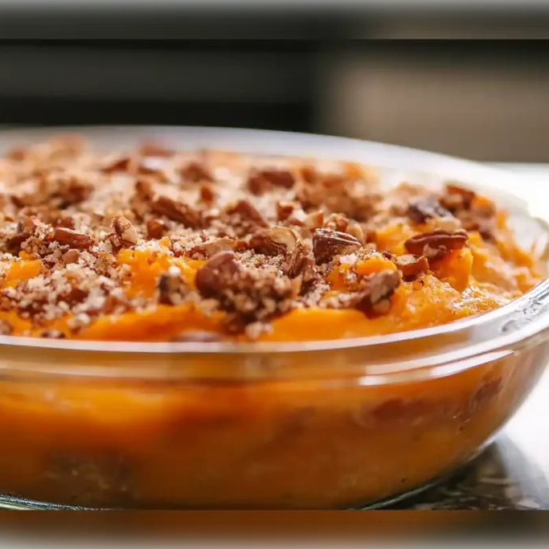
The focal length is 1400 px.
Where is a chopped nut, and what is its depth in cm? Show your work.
Location: (436, 243)
Opposite edges: (406, 247), (469, 239)
Apparent span = √((469 - 406)² + (247 - 239)²) = 64 px
Physical span ≈ 1.7 cm
Depth = focal length × physical span / apparent span = 1400 × 1.7 / 64 = 37.2 cm
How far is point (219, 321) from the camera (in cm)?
33.9
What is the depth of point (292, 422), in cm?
33.0
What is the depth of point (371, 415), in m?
0.333
